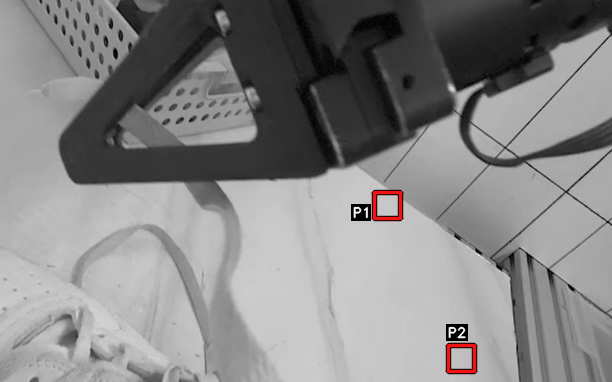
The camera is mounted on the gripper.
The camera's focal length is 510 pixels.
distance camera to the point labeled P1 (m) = 0.548
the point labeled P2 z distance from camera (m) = 0.447
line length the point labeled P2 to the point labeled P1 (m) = 0.161
